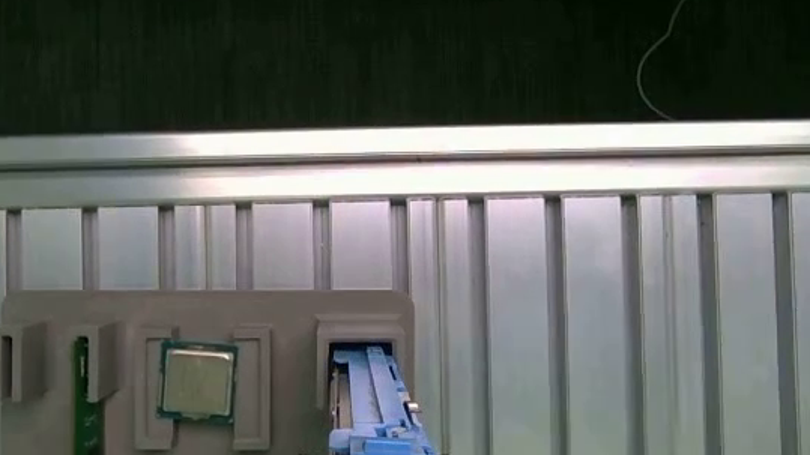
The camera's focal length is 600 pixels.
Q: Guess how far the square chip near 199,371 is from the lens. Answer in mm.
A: 281 mm
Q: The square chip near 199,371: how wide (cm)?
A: 3.5 cm
